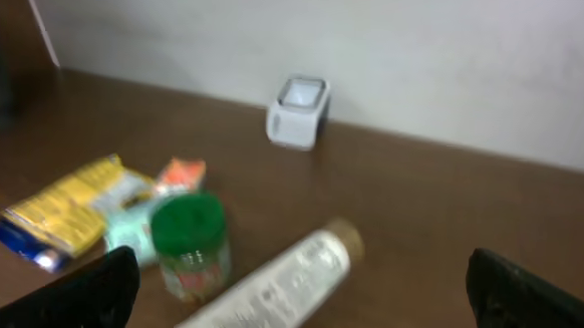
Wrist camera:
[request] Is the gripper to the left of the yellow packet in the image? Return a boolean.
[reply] False
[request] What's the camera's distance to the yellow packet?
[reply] About 38.8 cm.
